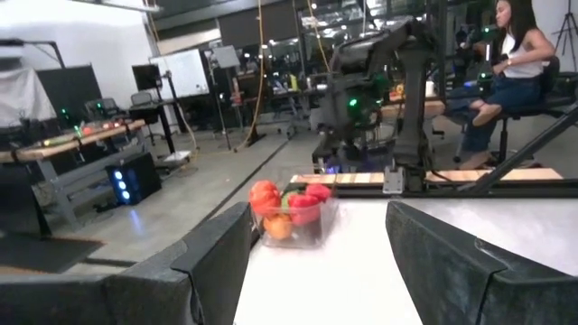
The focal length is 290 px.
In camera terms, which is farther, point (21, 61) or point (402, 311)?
point (21, 61)

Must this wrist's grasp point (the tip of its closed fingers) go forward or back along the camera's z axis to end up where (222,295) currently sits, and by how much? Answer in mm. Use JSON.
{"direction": "back", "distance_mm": 34}

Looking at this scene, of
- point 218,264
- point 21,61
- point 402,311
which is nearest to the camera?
point 218,264

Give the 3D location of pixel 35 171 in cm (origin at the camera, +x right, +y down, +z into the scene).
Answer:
(-251.6, 5.8, 283.4)

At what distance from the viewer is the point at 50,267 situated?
2.354 meters

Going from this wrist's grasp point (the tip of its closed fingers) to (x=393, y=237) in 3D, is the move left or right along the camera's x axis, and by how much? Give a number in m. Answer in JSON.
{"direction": "right", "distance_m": 0.025}

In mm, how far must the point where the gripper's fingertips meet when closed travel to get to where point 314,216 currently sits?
548

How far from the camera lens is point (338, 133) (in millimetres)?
587

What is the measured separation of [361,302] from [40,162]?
11.016 ft

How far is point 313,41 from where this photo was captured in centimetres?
447.3

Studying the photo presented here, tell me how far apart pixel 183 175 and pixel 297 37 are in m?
2.669

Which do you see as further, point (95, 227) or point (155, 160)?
point (155, 160)

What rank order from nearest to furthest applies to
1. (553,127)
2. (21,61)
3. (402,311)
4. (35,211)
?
(402,311), (553,127), (35,211), (21,61)

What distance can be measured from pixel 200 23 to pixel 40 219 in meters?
3.673

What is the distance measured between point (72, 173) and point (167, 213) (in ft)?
3.439

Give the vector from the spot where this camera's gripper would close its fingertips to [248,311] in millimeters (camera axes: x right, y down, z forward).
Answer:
(-85, 235, 397)

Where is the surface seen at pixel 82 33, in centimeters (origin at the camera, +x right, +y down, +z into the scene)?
(-310.1, -194.6, 427.6)

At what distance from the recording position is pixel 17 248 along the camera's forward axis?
2742 mm

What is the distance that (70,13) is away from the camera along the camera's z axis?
415.0 centimetres

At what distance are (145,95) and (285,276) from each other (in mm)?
3711

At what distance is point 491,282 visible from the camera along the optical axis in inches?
2.25

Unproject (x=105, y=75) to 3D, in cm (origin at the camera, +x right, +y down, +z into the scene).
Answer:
(-294.5, -141.7, 456.1)

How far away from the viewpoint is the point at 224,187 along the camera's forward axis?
3333 millimetres

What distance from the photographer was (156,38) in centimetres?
508.8

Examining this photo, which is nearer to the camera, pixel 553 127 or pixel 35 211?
pixel 553 127

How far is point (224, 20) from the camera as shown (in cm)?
467.9

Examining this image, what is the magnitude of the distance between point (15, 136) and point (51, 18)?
207.7cm
